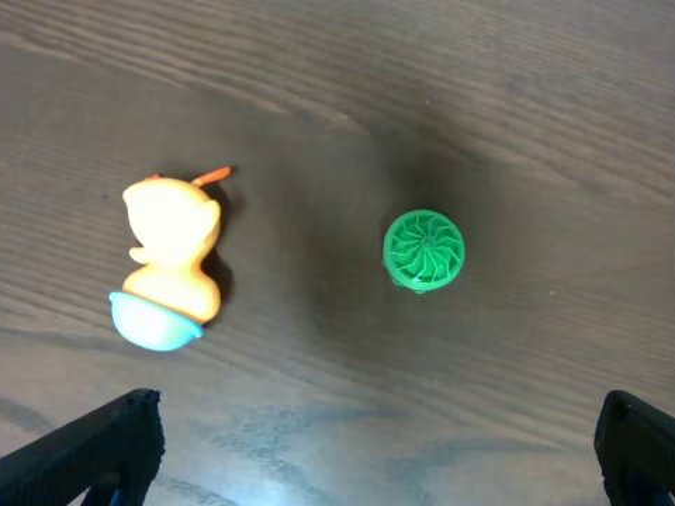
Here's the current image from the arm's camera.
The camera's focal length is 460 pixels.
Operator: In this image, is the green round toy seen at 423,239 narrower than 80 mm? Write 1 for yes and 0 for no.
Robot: 1
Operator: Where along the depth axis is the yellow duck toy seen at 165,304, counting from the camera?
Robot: 250 mm
